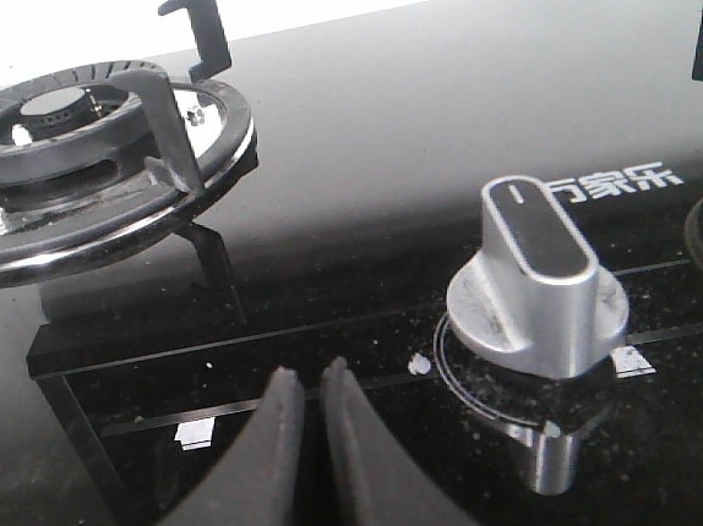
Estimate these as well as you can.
the silver knob at pixel (538,279) physical width:
41 millimetres
distance from camera to the silver knob at pixel (538,279):
134 millimetres
